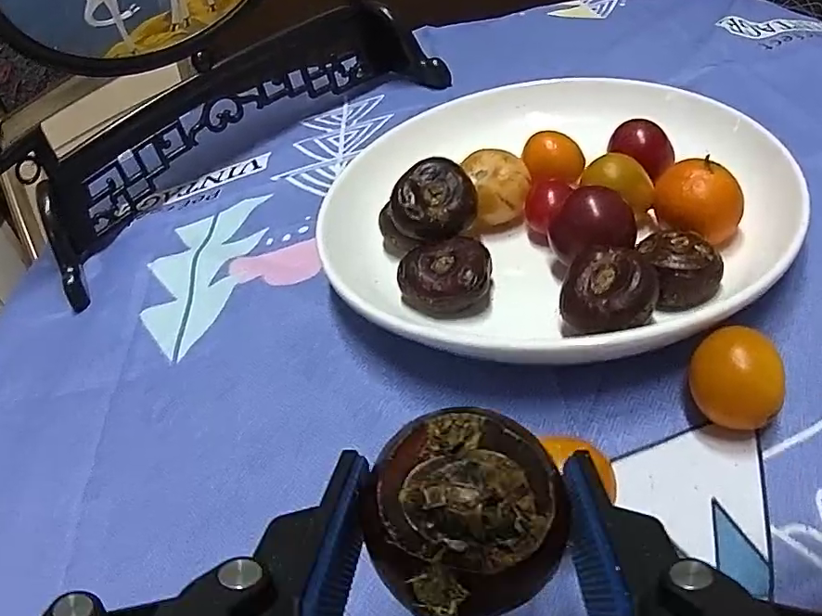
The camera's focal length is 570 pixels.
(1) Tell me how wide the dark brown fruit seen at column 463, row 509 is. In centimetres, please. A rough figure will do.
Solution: 4cm.
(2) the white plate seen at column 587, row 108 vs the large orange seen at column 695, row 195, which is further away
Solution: The white plate.
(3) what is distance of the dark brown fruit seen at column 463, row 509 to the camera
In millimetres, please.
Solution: 96mm.
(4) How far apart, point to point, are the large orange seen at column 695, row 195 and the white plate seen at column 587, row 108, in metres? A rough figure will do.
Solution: 0.15m.
